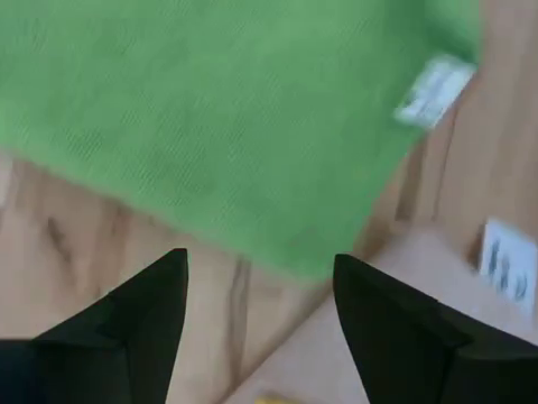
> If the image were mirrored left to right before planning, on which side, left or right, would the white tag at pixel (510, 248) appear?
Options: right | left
left
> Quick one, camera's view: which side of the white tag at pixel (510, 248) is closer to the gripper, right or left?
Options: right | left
left
